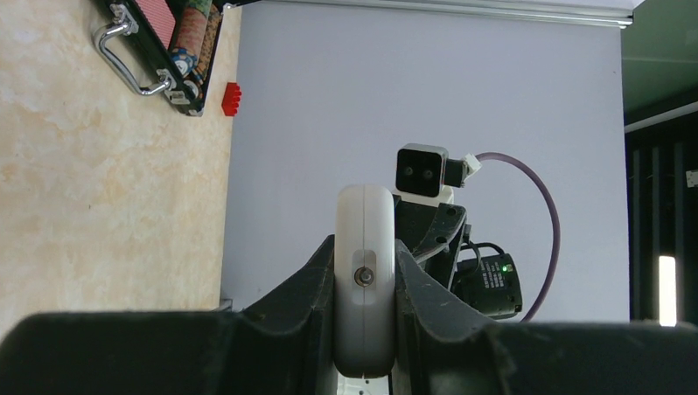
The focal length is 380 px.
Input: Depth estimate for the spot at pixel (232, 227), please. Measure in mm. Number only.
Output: 861
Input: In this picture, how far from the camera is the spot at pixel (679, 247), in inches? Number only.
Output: 81.1
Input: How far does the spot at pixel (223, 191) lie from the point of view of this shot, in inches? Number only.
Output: 31.3
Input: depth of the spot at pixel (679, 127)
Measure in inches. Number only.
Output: 80.5
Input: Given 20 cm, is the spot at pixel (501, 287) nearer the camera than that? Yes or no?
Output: No.
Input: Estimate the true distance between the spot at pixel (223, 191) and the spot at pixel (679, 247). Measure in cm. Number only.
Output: 250.9
